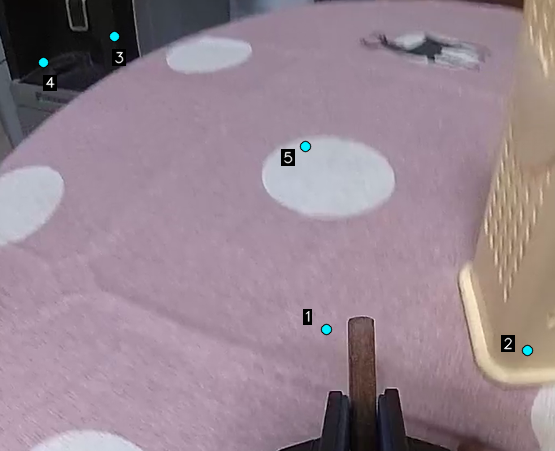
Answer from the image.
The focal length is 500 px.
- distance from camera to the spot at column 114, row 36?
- 63.6 centimetres
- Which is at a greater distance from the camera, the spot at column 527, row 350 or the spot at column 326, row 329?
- the spot at column 326, row 329
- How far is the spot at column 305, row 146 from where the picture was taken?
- 28.3 centimetres
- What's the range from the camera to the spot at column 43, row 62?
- 81.2 centimetres
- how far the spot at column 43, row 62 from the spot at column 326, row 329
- 84.3 centimetres
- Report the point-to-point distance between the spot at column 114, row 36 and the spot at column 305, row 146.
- 48.3 centimetres
